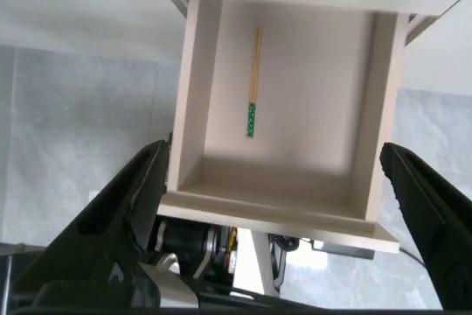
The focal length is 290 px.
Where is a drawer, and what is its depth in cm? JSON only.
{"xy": [274, 206], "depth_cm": 49.0}
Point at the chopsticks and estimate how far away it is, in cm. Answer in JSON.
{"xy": [253, 83], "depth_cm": 61.0}
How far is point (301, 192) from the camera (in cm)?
60.4
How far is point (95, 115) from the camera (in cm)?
101.4
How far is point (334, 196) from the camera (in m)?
0.593
